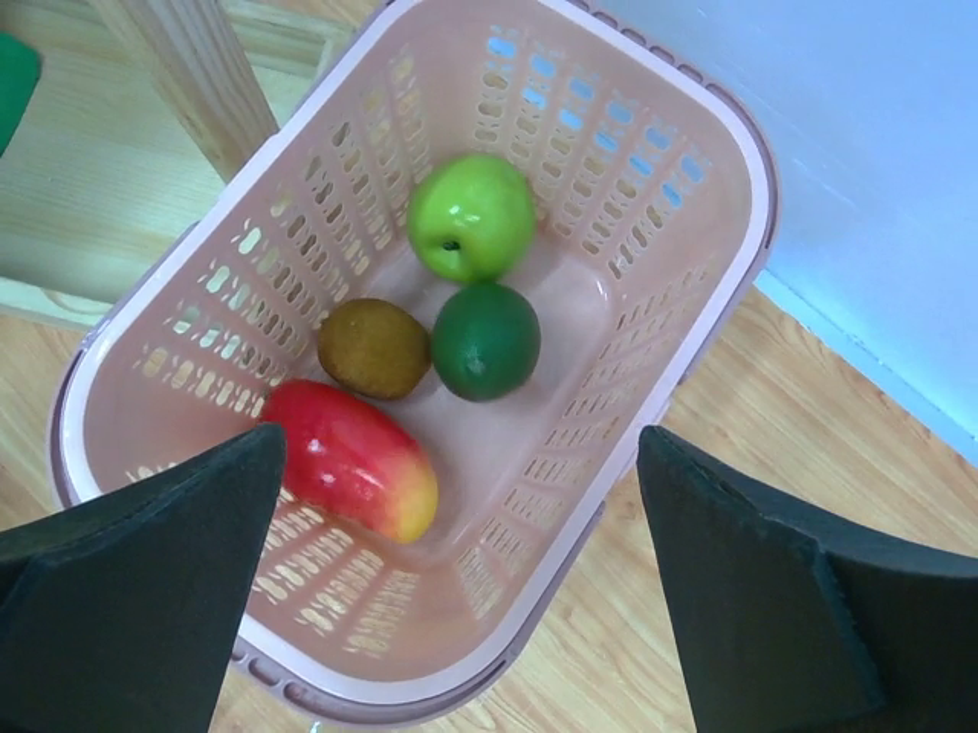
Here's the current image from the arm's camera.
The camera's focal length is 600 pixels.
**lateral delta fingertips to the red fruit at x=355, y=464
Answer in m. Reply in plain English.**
Centering the tool tip on the red fruit at x=355, y=464 calls for a sideways translation of 0.07 meters left.

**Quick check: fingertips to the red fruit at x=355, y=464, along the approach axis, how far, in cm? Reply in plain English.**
The forward distance from the fingertips along the tool axis to the red fruit at x=355, y=464 is 9 centimeters.

